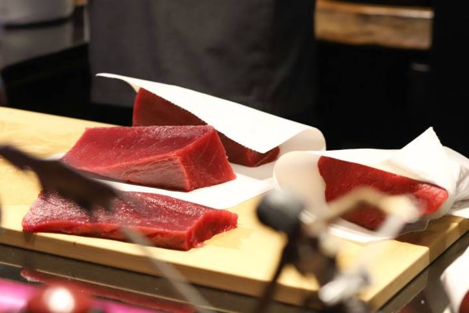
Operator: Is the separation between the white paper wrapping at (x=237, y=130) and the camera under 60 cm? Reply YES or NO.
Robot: NO
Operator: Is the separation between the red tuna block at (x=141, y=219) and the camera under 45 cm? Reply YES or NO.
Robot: NO
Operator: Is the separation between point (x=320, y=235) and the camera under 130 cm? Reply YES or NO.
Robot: YES
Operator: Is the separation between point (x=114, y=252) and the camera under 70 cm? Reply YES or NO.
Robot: NO
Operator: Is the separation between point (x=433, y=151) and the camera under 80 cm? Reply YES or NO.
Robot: NO
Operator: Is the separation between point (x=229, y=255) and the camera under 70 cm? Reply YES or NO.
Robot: NO
